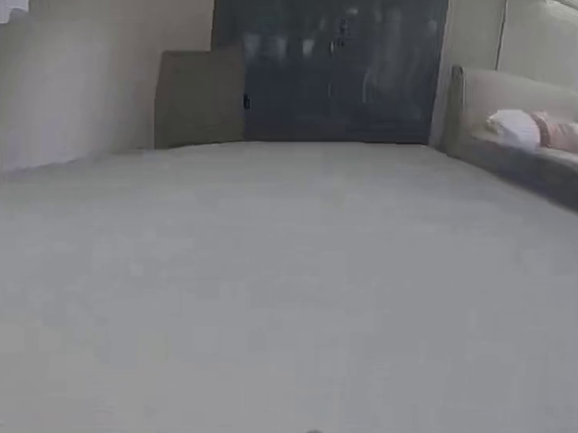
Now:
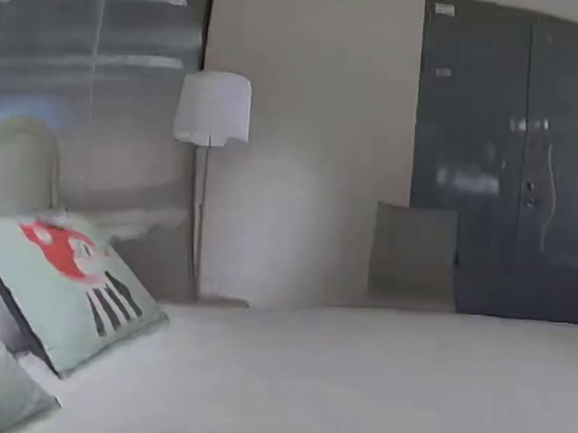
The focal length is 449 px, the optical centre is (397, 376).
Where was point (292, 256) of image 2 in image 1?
[87, 127]
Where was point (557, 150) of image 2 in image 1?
out of view
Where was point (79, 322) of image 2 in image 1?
out of view
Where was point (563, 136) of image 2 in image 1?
out of view
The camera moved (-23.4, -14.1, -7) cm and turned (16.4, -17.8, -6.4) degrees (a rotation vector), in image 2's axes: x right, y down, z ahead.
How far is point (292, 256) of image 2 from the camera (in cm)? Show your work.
Match in image 1: (87, 127)
Lens distortion: too large to triangulate
Depth ≈ 268.1 cm
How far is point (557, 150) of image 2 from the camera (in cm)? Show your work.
Match in image 1: out of view, so can't triangulate
Depth ≈ 259.9 cm
